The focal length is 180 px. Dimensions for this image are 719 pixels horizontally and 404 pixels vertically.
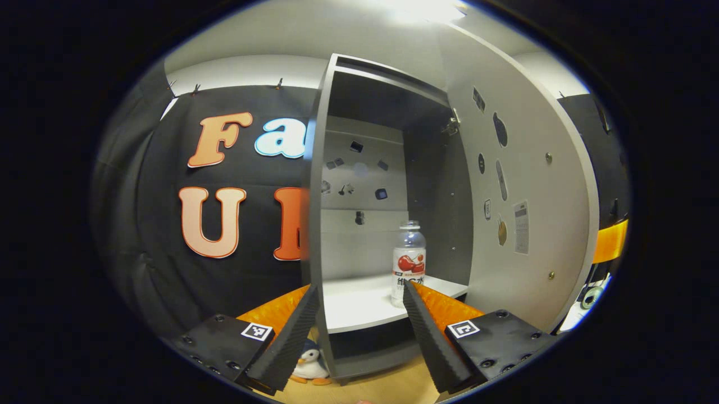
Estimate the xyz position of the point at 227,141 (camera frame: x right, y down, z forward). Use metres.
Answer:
(-0.561, -0.307, 0.577)

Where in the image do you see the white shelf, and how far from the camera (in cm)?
[354,303], 33.9 cm

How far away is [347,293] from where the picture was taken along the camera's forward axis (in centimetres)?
40.4

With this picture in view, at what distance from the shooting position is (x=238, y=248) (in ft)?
1.78

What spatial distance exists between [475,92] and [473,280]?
1.794ft

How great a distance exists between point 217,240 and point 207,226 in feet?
0.25

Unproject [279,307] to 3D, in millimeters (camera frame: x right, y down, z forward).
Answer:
(-55, 82, 97)

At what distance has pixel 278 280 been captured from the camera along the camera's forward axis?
0.58 metres

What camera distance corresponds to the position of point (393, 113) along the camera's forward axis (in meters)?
0.55

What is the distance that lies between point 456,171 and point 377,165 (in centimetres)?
29.6

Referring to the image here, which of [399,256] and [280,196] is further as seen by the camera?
[280,196]

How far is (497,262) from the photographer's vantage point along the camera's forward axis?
0.28m

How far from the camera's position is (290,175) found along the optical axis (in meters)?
0.67

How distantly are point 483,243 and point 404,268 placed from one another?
0.664 feet

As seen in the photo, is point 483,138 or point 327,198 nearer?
point 483,138

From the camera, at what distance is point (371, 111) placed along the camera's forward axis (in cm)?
54.9

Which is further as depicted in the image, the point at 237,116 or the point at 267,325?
the point at 237,116

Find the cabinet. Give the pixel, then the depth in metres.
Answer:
(314, 224), 0.225 metres

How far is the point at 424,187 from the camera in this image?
0.57 metres
